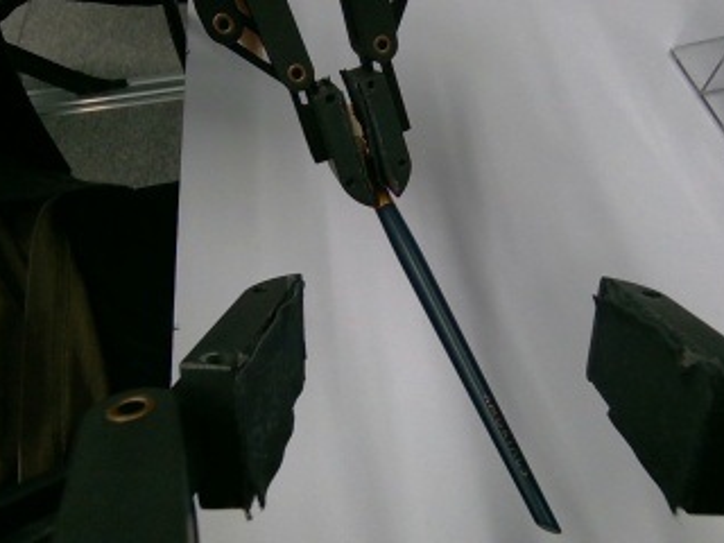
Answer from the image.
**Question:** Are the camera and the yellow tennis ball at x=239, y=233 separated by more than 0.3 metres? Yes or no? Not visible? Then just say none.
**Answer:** none

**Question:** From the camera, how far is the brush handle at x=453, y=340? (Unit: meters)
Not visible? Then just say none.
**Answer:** Around 0.145 metres.

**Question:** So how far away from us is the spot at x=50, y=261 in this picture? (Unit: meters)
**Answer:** Around 0.365 metres.

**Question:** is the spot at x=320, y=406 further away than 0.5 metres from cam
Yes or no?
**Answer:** No.

